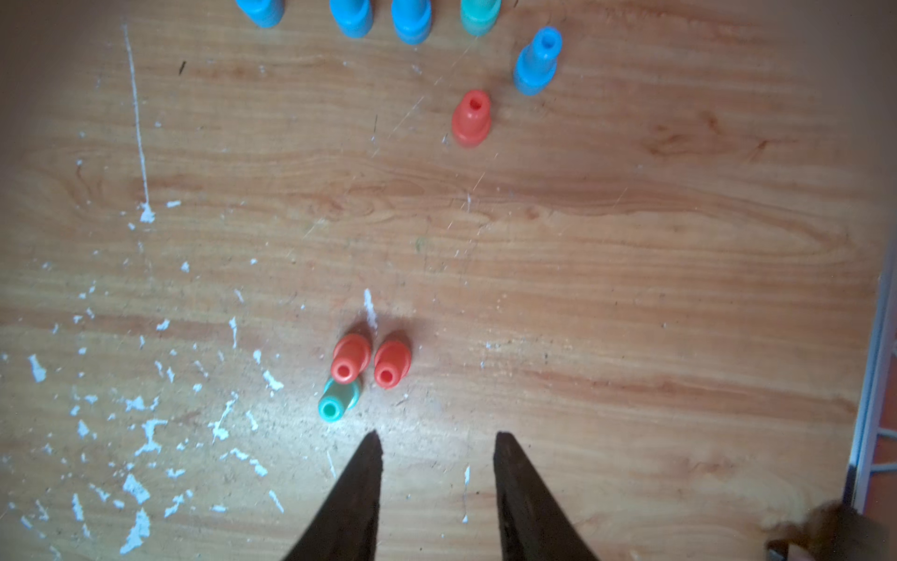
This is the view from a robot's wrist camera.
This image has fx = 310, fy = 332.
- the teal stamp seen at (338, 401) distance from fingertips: 129 millimeters
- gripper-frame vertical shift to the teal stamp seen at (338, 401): down: 72 millimeters
